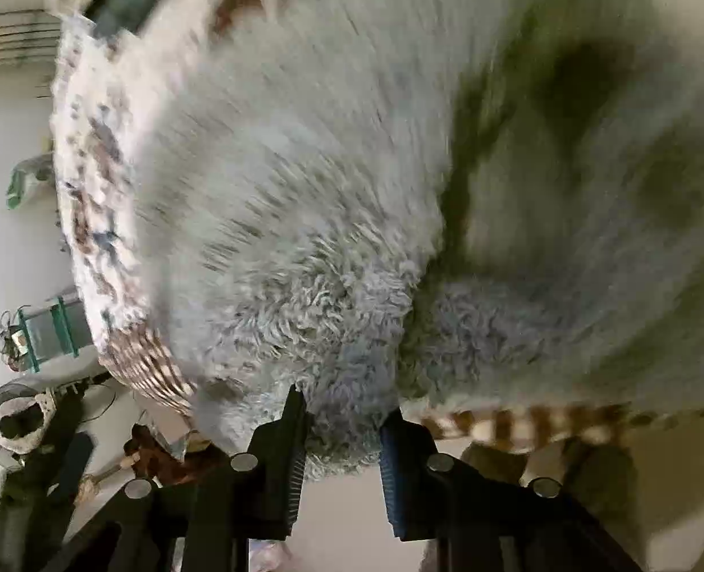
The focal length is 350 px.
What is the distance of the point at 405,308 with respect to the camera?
0.381 feet

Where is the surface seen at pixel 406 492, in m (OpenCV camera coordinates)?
(0.013, 0.048, 0.070)

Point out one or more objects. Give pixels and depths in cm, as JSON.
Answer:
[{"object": "fluffy pants", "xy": [320, 191], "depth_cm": 13.3}]

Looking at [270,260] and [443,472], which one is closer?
[443,472]

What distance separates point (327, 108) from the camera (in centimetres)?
12.5

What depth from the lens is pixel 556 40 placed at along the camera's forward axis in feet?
0.253

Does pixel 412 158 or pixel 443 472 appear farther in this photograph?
pixel 412 158

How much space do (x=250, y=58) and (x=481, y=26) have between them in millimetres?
105

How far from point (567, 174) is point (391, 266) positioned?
0.230 ft

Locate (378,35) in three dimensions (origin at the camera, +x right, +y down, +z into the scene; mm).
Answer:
(10, -94, 106)

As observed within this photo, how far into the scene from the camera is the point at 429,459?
0.077m

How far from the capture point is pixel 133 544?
0.143ft

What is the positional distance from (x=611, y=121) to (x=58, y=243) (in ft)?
6.163

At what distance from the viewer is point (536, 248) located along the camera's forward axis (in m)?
0.111

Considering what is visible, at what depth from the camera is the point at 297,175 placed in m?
0.136

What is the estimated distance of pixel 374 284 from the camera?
0.400ft

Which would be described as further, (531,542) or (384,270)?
(384,270)

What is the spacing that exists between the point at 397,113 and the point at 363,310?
71mm
